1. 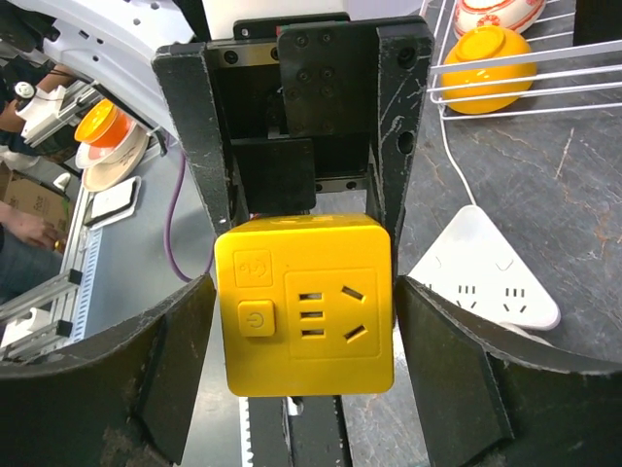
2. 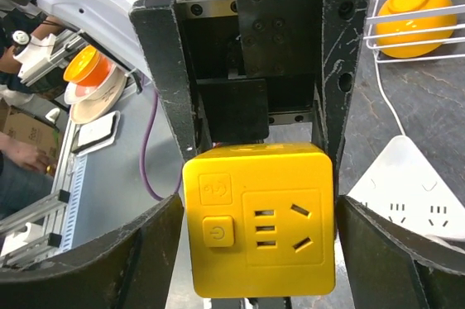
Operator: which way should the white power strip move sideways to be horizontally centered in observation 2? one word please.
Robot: Left.
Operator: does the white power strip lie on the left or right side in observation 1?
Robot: Right.
